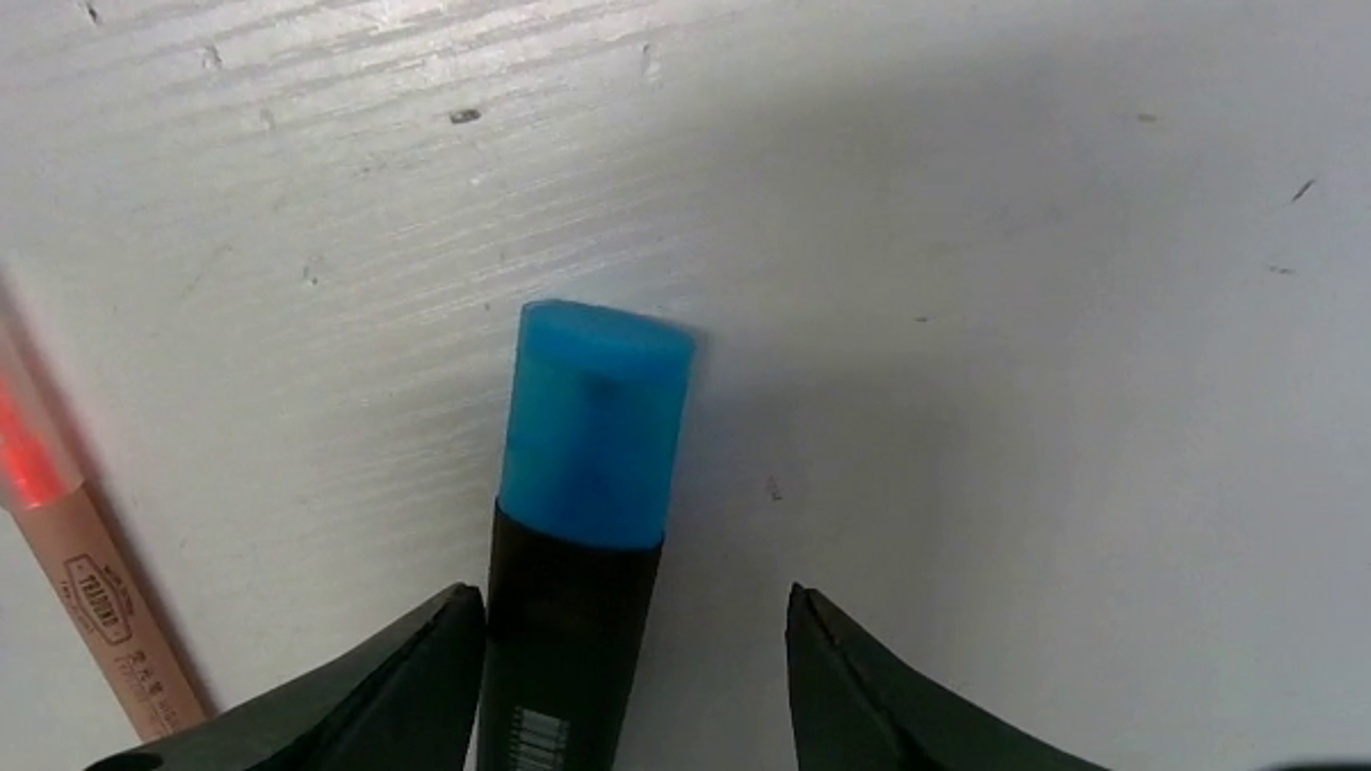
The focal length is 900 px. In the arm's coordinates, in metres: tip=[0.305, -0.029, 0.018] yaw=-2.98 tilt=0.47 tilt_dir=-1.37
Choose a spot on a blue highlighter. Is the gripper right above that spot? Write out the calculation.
Blue highlighter: pixel (585, 523)
Spot straight below the gripper: (633, 610)
Error right in the image ~ -0.006 m
Error up in the image ~ 0.019 m
Image right, in the arm's axes = (cos(yaw), sin(yaw)) = (cos(-2.98), sin(-2.98)) = (-0.987, -0.161)
Image up, in the arm's axes = (-sin(yaw), cos(yaw)) = (0.161, -0.987)
Move = error right * image right + error up * image up = -0.006 * (-0.987, -0.161) + 0.019 * (0.161, -0.987) = (0.009, -0.018) m
Goal = tip + move = (0.305, -0.029) + (0.009, -0.018) = (0.314, -0.047) m
Distance to move = sqrt(0.009**2 + (-0.018)**2) = 0.02012 m
Lined up (within 0.02 m)? 0.02012 >= 0.02, so no
